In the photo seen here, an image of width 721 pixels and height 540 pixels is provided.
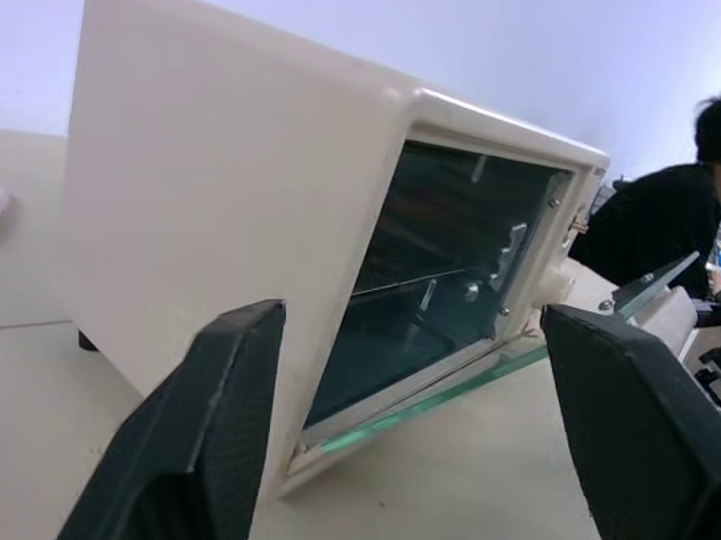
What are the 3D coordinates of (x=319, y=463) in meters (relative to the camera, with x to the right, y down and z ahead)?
(-0.017, 0.083, 0.223)

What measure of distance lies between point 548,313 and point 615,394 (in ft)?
0.098

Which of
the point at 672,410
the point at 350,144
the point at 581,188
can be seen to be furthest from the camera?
the point at 581,188

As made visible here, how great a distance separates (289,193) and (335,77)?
0.042 meters

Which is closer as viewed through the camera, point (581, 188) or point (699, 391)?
point (699, 391)

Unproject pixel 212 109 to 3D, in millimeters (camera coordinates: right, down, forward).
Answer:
(-55, -60, 198)

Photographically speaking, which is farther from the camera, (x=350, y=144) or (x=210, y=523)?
(x=350, y=144)

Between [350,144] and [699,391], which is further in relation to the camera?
[350,144]

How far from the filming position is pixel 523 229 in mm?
411

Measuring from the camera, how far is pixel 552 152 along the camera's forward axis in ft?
0.936

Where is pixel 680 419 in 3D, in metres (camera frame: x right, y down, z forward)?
(0.038, 0.018, 0.060)

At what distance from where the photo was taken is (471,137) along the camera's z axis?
0.672 ft

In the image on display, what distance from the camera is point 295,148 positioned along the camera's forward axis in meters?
0.177

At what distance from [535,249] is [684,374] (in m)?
0.348

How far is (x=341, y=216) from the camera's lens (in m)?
0.170

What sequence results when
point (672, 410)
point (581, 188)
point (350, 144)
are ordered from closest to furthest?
point (672, 410), point (350, 144), point (581, 188)

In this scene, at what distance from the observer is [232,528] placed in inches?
2.69

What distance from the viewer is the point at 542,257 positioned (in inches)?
15.80

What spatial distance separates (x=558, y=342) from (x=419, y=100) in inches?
3.81

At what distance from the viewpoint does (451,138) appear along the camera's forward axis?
0.640 ft

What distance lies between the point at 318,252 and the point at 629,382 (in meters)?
0.122

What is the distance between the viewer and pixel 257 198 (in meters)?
0.192
